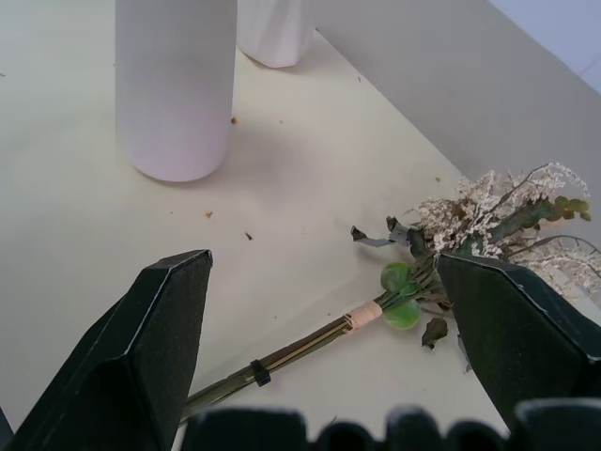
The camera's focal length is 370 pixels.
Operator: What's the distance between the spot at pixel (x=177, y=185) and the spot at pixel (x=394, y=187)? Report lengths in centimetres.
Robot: It's about 20.2cm.
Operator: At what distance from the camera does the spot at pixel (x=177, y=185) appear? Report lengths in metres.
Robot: It's about 0.280m away.
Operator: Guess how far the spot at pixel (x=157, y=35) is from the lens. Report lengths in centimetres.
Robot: The camera is 18.7cm from the spot at pixel (x=157, y=35).
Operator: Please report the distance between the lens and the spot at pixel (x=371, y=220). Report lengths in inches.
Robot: That's 13.0in.
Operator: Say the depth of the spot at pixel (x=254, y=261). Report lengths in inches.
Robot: Its depth is about 10.7in.
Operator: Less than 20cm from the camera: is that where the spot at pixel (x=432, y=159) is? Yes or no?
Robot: no
